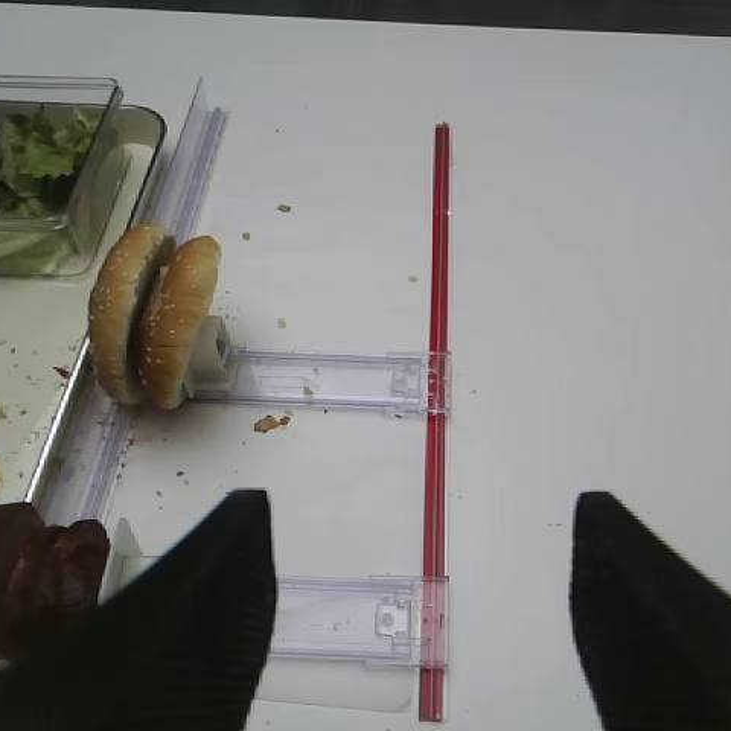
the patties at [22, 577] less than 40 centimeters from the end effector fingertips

Yes

